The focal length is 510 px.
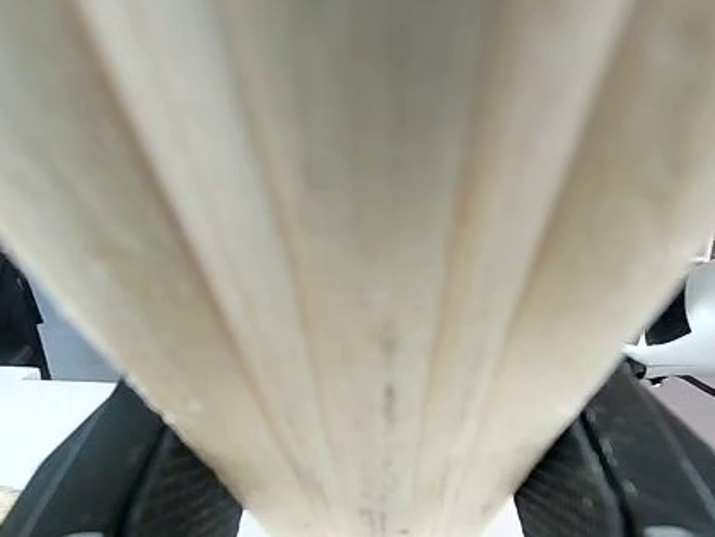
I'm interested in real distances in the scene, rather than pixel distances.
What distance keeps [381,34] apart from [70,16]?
21 millimetres

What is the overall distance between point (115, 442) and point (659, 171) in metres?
0.061

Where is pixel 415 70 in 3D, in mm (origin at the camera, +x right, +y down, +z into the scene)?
(4, -13, 35)

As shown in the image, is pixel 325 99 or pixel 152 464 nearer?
pixel 325 99

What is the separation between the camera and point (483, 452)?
2.46 inches

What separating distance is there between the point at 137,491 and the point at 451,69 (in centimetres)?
5.2

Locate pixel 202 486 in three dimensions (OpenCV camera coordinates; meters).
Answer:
(-0.019, 0.027, 0.063)

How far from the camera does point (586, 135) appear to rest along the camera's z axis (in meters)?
0.040

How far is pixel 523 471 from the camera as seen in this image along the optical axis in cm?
6.8

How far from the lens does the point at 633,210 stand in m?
0.044

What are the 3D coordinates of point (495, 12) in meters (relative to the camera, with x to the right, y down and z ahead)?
(0.009, -0.017, 0.034)

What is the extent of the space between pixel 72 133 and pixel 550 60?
0.114 feet

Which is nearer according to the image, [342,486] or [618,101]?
[618,101]

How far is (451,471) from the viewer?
6.4cm

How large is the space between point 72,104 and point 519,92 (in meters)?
0.032

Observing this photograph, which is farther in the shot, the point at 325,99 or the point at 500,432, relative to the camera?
the point at 500,432

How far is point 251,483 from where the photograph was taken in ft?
0.222

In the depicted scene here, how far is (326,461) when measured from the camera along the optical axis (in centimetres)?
6.1

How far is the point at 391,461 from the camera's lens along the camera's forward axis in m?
0.061

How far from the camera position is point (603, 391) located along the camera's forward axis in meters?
0.063
